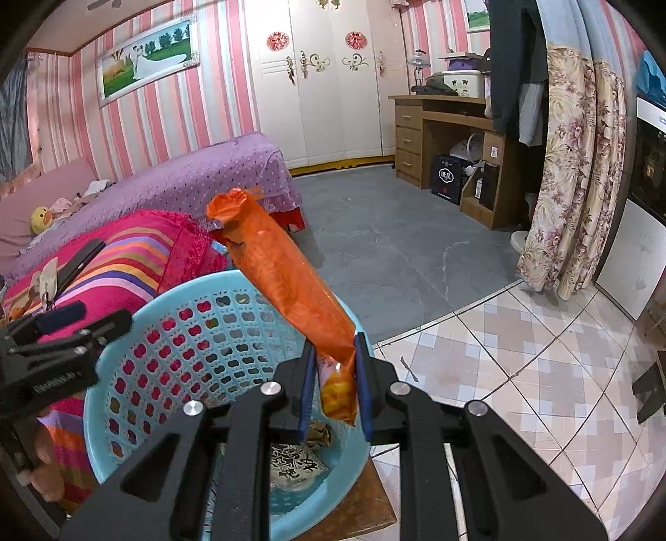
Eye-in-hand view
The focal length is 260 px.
measured depth of the long orange snack wrapper located at column 283, row 283 (centimetres):
12.6
the spot at column 145, row 388 vs the spot at column 513, row 264 nearer:
spot at column 145, row 388
excess range of the spot at column 185, row 152 relative to the spot at column 244, row 235 (centimetres):
218.6
